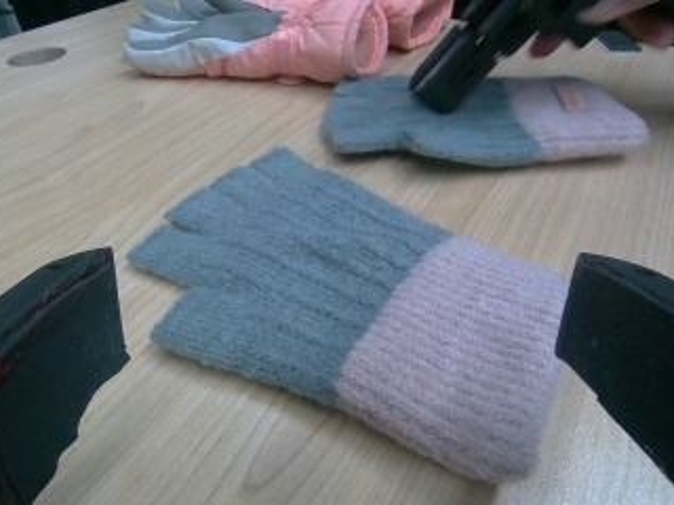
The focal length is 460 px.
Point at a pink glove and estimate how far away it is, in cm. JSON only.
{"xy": [316, 38], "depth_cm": 29.1}
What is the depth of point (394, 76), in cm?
29.9
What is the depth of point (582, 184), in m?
0.22
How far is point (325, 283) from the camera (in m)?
0.16
